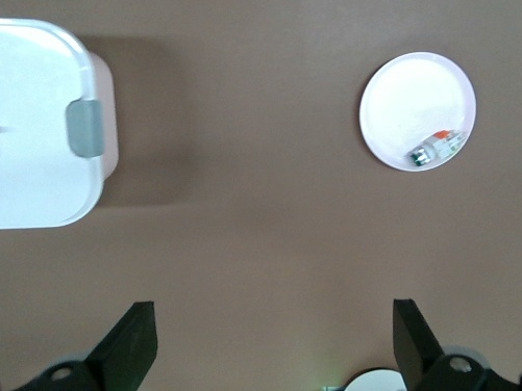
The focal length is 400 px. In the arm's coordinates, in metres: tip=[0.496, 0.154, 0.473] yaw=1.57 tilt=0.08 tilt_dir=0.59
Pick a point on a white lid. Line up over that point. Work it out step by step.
White lid: pixel (31, 97)
Where the gripper would land: (276, 143)
Gap right in the picture ≈ -0.276 m
Gap up in the picture ≈ 0.082 m
Picture right, in the arm's axes = (cos(yaw), sin(yaw)) = (cos(1.57), sin(1.57)) = (0.001, 1.000)
Picture up, in the arm's axes = (-sin(yaw), cos(yaw)) = (-1.000, 0.001)
Move = gap right · picture right + gap up · picture up = -0.276 · (0.001, 1.000) + 0.082 · (-1.000, 0.001) = (-0.082, -0.276) m
New position = tip + move = (0.496, 0.154) + (-0.082, -0.276) = (0.414, -0.122) m
Distance to move = √((-0.082)² + (-0.276)²) = 0.288 m
Already lined up (within 0.02 m)? 0.288 ≥ 0.02, so no
